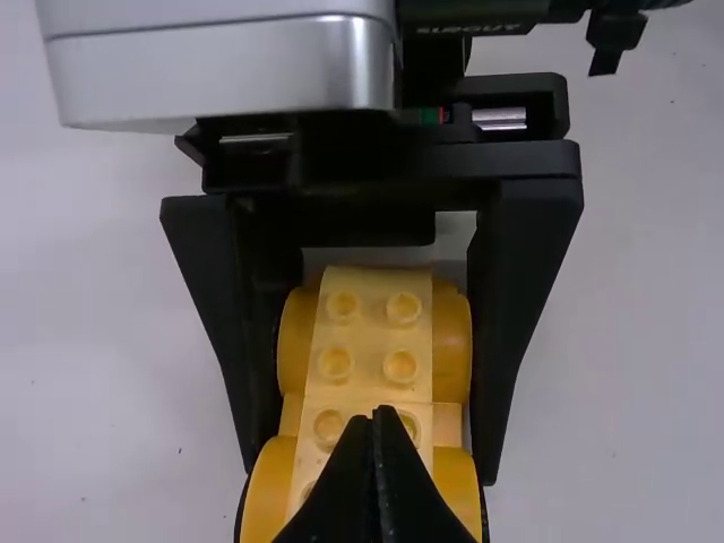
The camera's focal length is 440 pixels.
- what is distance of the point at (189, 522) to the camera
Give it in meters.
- About 0.129 m.
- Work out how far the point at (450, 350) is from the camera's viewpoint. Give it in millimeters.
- About 118 mm.
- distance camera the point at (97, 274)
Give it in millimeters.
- About 176 mm.
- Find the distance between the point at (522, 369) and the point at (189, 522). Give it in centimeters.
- About 11.5 cm.
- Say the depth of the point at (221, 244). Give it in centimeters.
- About 10.7 cm.
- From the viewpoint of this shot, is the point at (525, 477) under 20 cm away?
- Yes.
